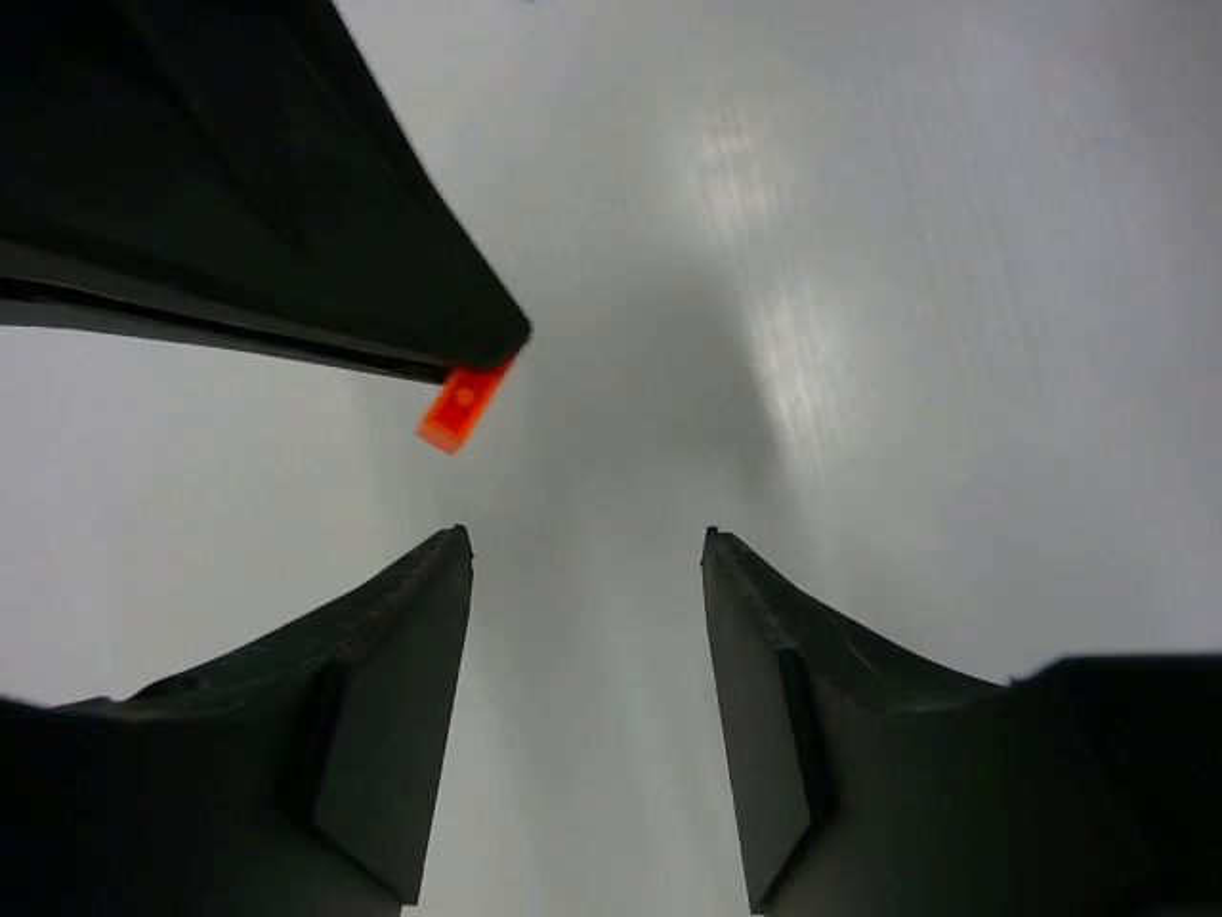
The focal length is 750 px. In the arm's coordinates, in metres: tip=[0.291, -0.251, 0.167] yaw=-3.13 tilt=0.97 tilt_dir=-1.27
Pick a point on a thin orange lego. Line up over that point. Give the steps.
Thin orange lego: pixel (468, 390)
Spot straight below the gripper: (756, 519)
Gap right in the image: about -0.010 m
Gap up in the image: about 0.030 m
Image right, in the arm's axes = (cos(yaw), sin(yaw)) = (cos(-3.13), sin(-3.13)) = (-1.000, -0.012)
Image up, in the arm's axes = (-sin(yaw), cos(yaw)) = (0.012, -1.000)
Move = gap right * image right + gap up * image up = -0.010 * (-1.000, -0.012) + 0.030 * (0.012, -1.000) = (0.010, -0.030) m
Target = tip + move = (0.291, -0.251) + (0.010, -0.030) = (0.301, -0.281) m
Length of the move = sqrt(0.010^2 + (-0.030)^2) = 0.032 m
Lined up to begin with (within 0.02 m)? 0.032 >= 0.02, so no
